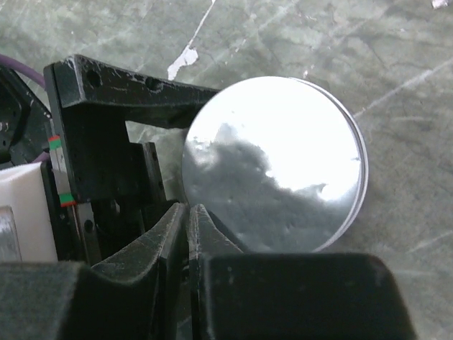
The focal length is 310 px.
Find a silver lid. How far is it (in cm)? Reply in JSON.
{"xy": [276, 163], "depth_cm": 13.2}
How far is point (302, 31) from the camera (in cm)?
18.4
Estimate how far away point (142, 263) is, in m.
0.08
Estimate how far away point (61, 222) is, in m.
0.13
